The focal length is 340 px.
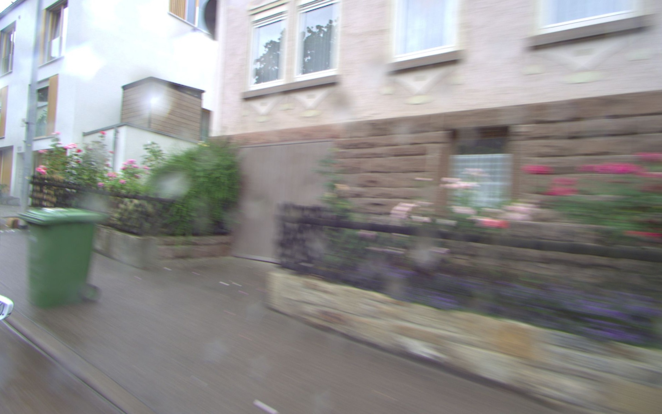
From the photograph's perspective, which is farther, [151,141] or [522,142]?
[151,141]

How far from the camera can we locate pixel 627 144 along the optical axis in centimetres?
403

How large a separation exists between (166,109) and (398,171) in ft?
33.7

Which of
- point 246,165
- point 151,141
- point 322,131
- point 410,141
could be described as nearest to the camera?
point 410,141

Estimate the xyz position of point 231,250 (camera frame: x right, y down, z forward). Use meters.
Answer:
(-2.16, 0.70, 7.28)

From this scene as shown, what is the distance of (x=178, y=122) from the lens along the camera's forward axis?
12.7m

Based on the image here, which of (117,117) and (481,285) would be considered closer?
(481,285)

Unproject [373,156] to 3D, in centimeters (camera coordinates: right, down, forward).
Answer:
(69, -95, 564)

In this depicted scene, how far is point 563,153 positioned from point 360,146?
9.40 ft

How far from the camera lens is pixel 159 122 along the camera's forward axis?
12.1 meters

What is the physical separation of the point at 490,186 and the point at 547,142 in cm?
87

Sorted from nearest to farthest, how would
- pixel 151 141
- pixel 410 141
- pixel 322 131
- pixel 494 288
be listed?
pixel 494 288 → pixel 410 141 → pixel 322 131 → pixel 151 141

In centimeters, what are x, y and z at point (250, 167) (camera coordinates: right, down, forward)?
(-171, -98, 708)

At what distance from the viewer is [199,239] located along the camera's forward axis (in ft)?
21.8

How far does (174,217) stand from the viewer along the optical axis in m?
6.38

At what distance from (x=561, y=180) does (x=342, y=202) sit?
2.67 meters

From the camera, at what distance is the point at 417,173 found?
5.28 m

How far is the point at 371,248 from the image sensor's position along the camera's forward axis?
3754 millimetres

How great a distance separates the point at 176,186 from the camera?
253 inches

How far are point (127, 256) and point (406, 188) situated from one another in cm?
489

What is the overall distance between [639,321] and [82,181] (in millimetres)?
10480

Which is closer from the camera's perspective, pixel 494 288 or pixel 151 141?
pixel 494 288

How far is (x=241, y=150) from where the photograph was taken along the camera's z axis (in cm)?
720
